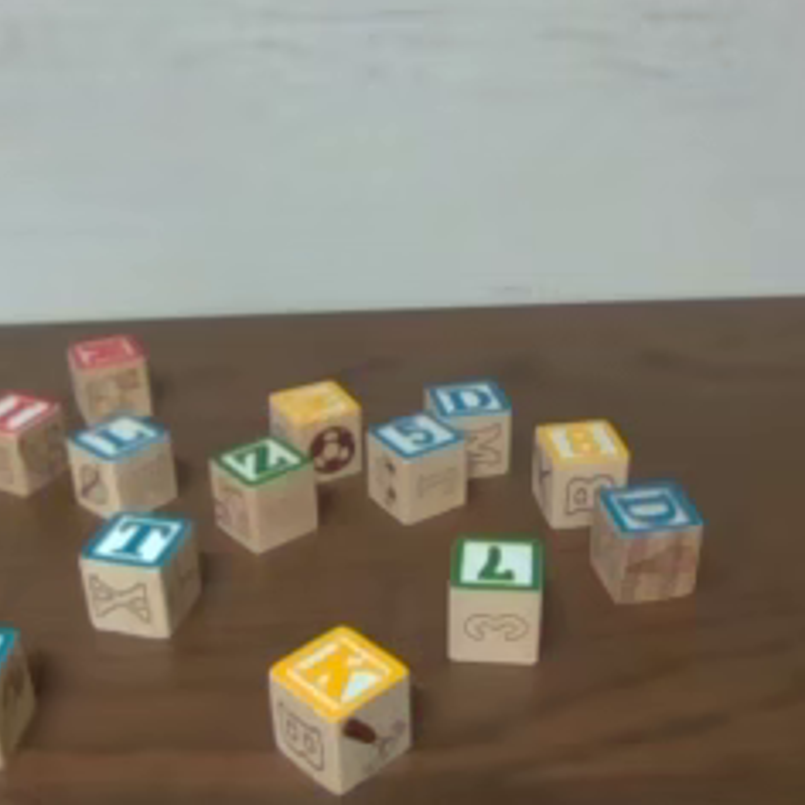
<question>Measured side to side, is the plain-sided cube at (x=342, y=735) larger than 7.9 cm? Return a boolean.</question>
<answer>false</answer>
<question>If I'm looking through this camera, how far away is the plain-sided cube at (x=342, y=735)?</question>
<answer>30.6 cm</answer>
